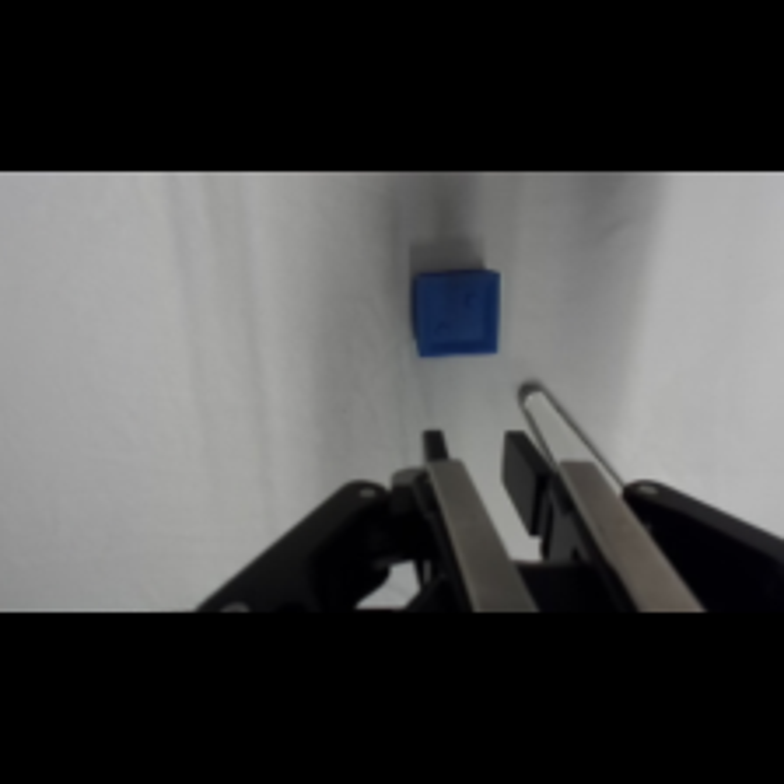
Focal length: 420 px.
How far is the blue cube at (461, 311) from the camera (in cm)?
29.4
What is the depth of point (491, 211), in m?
0.316
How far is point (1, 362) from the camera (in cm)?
35.1
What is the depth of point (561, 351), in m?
0.349
